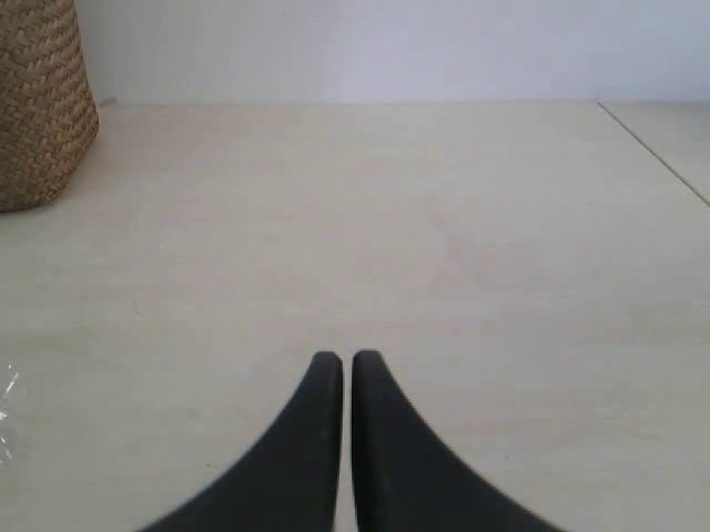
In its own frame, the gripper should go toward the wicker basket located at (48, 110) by 24 cm to the left and 2 cm up.
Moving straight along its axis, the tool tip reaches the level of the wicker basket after 36 cm.
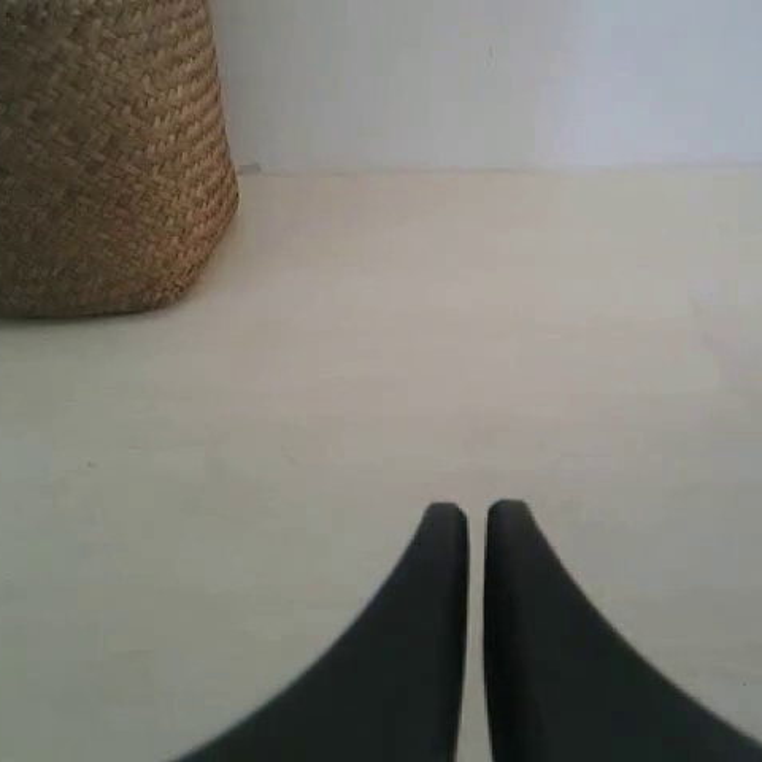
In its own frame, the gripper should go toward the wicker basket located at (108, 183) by 20 cm to the left and 0 cm up.
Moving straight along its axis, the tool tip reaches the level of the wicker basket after 35 cm.
